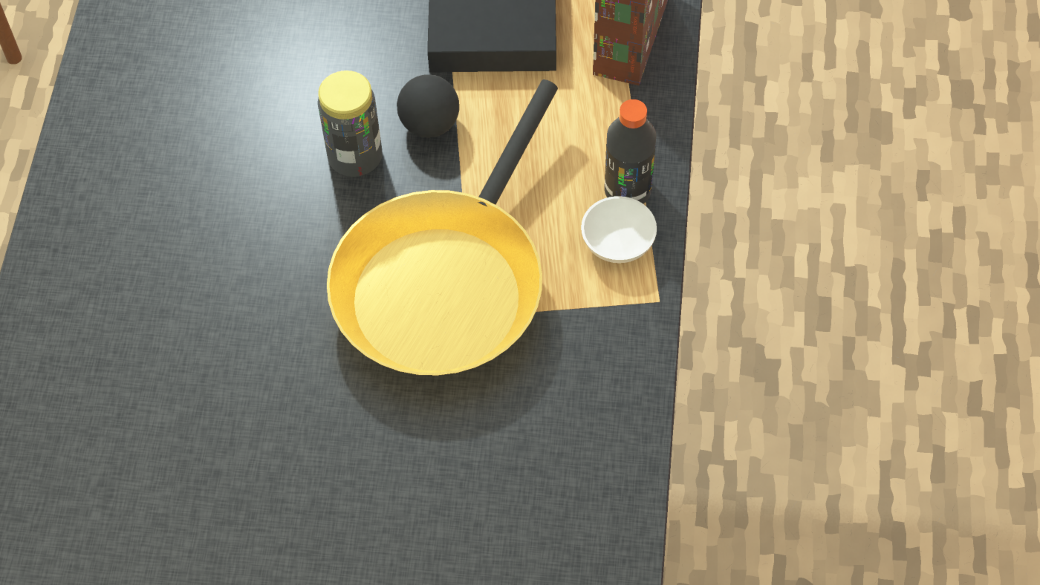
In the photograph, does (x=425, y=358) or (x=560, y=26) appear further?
(x=560, y=26)

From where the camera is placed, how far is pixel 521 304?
204.0 centimetres

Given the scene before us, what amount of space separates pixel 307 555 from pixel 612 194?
1.803 feet

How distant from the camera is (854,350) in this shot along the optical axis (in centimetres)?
297.2

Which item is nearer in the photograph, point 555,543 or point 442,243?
point 555,543

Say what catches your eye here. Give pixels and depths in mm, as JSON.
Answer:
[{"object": "bottle", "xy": [630, 154], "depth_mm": 2020}, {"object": "jar", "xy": [350, 123], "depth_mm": 2046}]

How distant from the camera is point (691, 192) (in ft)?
10.28

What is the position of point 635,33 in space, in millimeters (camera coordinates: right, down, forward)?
(135, -303, 2121)

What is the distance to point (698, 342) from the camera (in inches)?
117.43

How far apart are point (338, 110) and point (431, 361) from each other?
301 millimetres

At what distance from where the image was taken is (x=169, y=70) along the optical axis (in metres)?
2.23

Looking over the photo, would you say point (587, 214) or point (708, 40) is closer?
point (587, 214)

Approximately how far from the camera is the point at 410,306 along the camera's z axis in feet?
6.71

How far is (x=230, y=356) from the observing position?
6.634 ft

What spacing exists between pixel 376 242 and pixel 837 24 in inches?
59.36

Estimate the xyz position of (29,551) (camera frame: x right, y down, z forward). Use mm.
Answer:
(-516, 273, 1907)

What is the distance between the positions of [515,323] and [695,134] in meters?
1.25

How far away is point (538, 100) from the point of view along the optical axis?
2.11 meters
